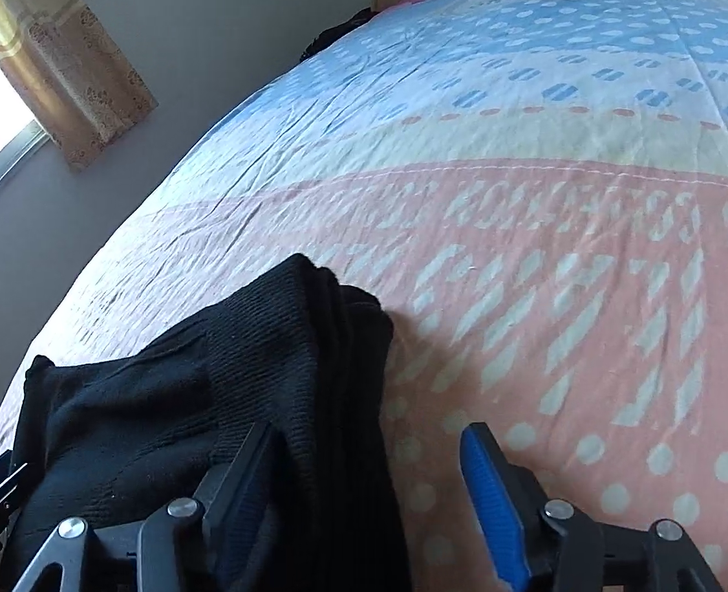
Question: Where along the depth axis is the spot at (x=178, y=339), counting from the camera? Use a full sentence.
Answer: By my estimate, the spot at (x=178, y=339) is 6.6 inches from the camera.

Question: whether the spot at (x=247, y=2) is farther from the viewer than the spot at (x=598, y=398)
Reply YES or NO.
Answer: YES

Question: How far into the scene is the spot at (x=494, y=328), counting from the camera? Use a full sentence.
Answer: Measured from the camera, the spot at (x=494, y=328) is 6.0 inches away.

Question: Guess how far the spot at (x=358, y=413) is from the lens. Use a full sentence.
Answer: The depth of the spot at (x=358, y=413) is 5.2 inches.

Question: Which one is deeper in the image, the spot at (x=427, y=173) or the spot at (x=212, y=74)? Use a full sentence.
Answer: Between the spot at (x=212, y=74) and the spot at (x=427, y=173), the greater distance from the camera belongs to the spot at (x=212, y=74).

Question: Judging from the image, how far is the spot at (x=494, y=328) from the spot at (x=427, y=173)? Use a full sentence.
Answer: Between the spot at (x=494, y=328) and the spot at (x=427, y=173), the distance is 5.1 inches.

